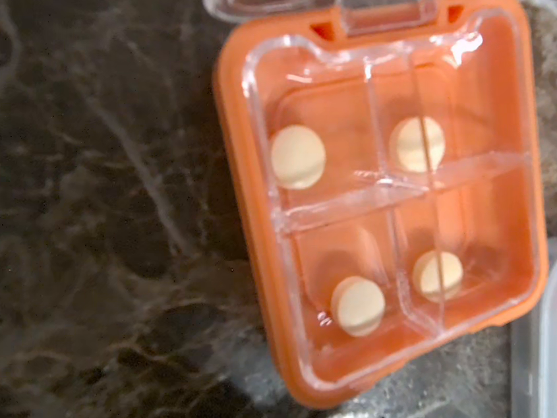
Operator: what depth is the point at 428,57 at
Give it in centimeters. A rough figure will do.
Robot: 9 cm
Operator: depth of the point at 384,137
Give it in centimeters. A rough figure will do.
Robot: 9 cm
Operator: The point at 391,231 — depth (centimeters)? A rough figure will do.
Robot: 10 cm
Operator: Distance, the point at 455,134 to the point at 161,74 (centimeters)? A rough figure will do.
Robot: 6 cm
